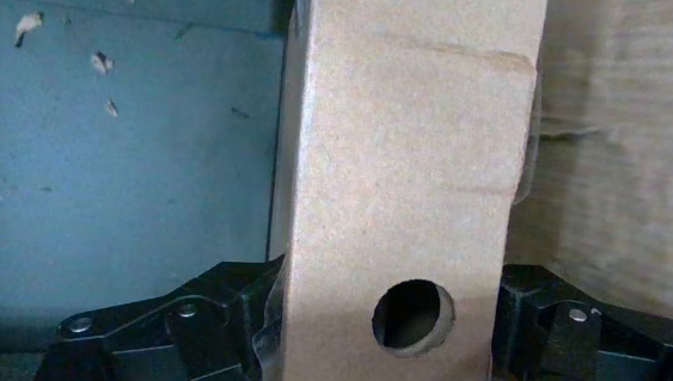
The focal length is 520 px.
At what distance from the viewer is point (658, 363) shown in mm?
100

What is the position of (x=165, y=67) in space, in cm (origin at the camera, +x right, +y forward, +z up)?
(-8.3, 26.1, 6.0)

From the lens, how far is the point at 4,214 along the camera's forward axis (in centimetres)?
26.6

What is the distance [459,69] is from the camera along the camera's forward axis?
116 mm

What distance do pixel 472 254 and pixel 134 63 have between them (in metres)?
0.203

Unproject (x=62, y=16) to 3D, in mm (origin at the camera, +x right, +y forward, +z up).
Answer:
(-126, 248, 80)

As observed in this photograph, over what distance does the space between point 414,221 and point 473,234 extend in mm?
15

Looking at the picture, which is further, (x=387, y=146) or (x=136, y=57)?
(x=136, y=57)

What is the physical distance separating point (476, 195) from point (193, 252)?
0.204 meters

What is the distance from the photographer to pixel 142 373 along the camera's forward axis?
0.104 metres

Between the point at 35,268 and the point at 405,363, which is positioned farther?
the point at 35,268

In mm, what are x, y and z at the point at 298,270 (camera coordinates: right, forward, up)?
(-9, 117, -18)

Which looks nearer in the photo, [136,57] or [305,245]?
[305,245]

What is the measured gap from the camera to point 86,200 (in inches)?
10.66

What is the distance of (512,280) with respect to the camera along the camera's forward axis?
13.1 cm

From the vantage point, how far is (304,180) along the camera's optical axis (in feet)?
0.376

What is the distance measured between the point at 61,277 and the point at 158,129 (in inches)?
3.79

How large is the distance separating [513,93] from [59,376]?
108 millimetres

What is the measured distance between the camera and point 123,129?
0.266 meters

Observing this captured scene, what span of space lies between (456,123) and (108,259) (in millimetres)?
227

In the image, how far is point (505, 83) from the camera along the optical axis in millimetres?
118
